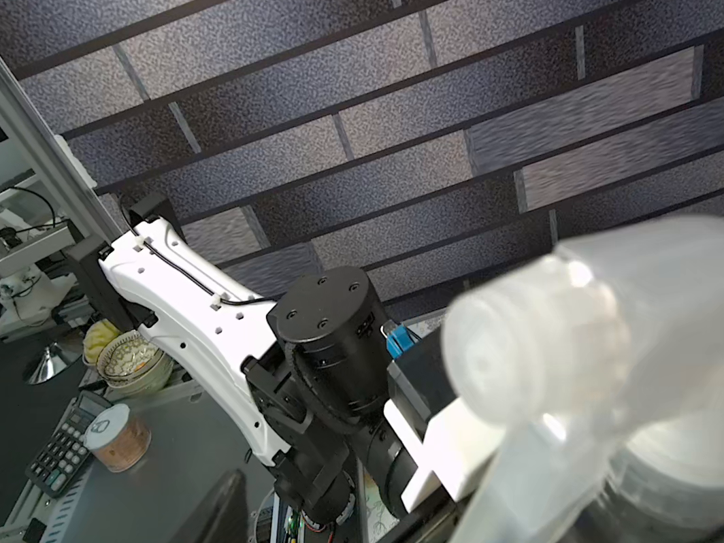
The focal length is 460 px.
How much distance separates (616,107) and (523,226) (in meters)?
0.220

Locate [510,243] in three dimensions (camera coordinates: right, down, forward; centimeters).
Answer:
(26.2, -4.9, 78.5)

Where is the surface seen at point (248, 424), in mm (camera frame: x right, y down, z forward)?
(-114, 144, 487)

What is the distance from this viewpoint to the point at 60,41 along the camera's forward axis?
1.859 feet

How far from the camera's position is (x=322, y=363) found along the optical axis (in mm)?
247

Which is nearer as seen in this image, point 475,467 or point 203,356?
point 475,467

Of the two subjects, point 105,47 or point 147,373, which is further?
point 147,373

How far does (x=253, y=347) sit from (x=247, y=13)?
0.417 m

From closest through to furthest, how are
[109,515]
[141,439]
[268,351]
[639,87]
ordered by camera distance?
[268,351] < [639,87] < [109,515] < [141,439]

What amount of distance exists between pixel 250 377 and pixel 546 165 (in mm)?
578

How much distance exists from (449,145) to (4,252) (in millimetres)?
740

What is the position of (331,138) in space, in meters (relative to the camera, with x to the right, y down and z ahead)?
(-0.041, -0.183, 0.654)

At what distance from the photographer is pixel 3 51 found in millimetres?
569

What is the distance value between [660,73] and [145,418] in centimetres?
98.7

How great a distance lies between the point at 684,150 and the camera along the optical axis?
707 mm

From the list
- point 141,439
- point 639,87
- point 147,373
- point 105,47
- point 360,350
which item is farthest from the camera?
point 147,373

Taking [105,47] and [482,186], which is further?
[482,186]

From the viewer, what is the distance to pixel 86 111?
0.616 metres

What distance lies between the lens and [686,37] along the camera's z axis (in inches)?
23.79

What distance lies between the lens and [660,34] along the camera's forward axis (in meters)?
0.599

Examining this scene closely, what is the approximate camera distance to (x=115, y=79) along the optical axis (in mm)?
595

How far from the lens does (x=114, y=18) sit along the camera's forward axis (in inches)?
21.81

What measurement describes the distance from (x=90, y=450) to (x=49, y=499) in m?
0.109
